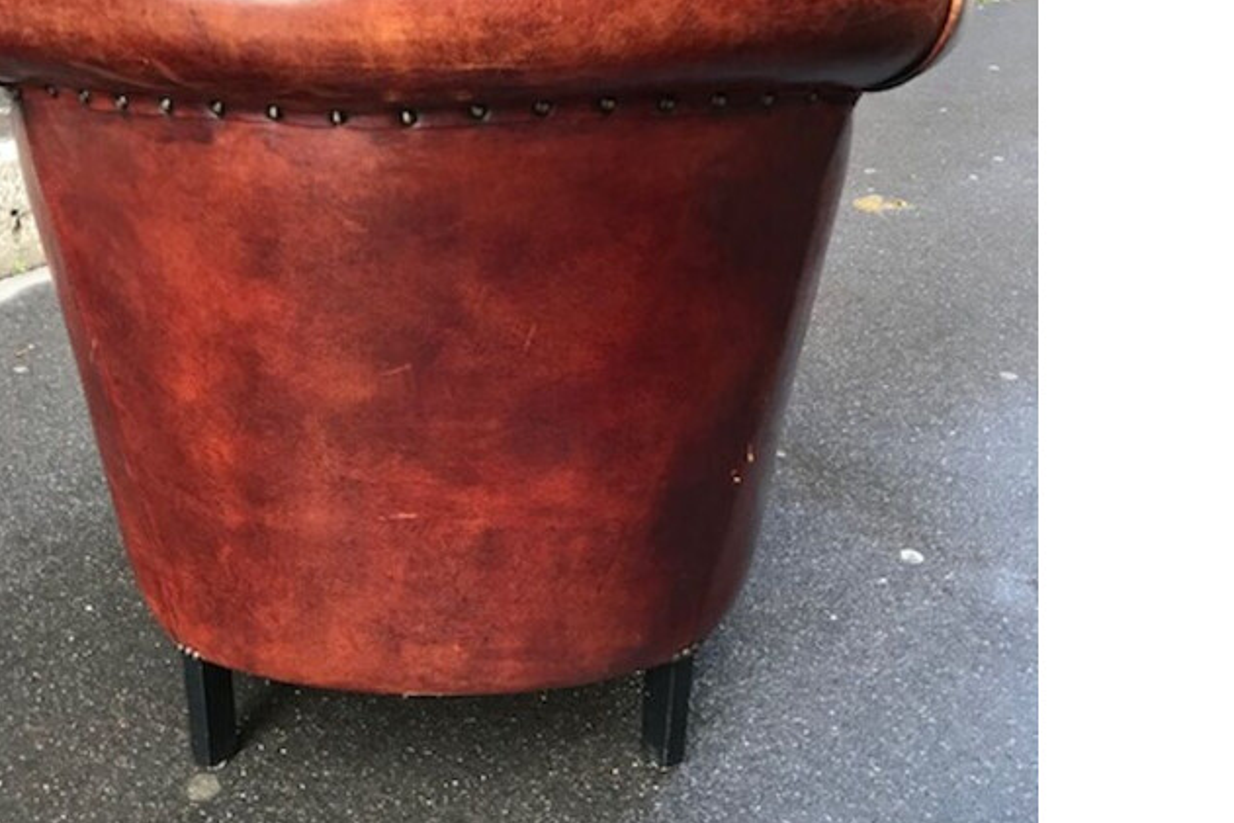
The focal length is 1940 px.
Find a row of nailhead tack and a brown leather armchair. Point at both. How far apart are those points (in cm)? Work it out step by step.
Row of nailhead tack: at (464, 110), depth: about 140.7 cm
Brown leather armchair: at (433, 235), depth: about 145.5 cm
Offset in the image plane: about 9.2 cm
Depth offset = 145.5 - 140.7 = 4.8 cm
Total distance = sqrt(offset in the image plane^2 + depth offset^2) = sqrt(9.2^2 + 4.8^2) = 10.4 cm
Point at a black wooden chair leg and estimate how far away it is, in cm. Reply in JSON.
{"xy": [210, 710], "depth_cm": 178.5}
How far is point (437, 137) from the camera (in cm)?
141.8
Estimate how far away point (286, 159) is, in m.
1.45
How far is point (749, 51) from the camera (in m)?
1.41
